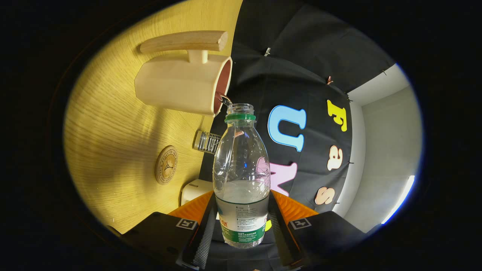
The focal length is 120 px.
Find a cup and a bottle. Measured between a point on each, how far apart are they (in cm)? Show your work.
Cup: at (185, 84), depth ≈ 9.7 cm
Bottle: at (241, 177), depth ≈ 10.2 cm
Gap across the image ≈ 11.1 cm
Depth gap = 10.2 - 9.7 = 0.5 cm
Distance = √(gap across the image² + depth gap²) = √(11.1² + 0.5²) = 11.1 cm
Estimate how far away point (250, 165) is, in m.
0.105
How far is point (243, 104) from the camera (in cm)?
11.3
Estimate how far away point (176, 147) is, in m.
0.271
